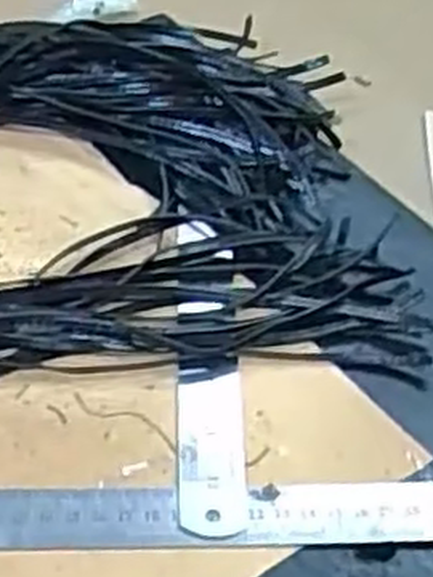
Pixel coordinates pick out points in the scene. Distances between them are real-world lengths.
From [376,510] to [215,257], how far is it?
0.142 m

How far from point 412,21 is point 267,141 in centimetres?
23.5

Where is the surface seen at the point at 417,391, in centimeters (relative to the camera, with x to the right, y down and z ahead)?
(8.6, 4.4, 44.6)

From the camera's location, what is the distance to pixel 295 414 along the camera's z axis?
427mm

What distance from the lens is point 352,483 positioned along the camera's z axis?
402mm

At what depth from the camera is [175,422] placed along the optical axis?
41.9 cm

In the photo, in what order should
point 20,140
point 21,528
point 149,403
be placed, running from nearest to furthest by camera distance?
point 21,528 < point 149,403 < point 20,140

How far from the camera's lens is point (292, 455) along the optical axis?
412mm

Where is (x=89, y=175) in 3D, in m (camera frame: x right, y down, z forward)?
(-0.066, -0.058, 0.522)

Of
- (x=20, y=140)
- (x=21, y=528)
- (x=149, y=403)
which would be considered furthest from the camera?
(x=20, y=140)

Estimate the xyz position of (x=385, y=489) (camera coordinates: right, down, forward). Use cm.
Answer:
(6.5, 7.8, 40.2)

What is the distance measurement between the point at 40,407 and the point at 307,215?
0.172 meters

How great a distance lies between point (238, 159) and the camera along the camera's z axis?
1.688 ft

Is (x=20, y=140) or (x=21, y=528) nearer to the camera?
(x=21, y=528)

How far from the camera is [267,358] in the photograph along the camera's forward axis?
0.446 meters

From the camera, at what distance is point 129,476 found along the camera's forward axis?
0.396 meters

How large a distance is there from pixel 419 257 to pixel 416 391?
0.076 meters

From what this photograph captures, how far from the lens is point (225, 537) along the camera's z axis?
382 mm

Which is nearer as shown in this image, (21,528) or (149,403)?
(21,528)

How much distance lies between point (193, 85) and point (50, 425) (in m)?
0.208

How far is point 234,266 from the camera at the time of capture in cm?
47.5

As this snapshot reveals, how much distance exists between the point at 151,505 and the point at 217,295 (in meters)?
0.113
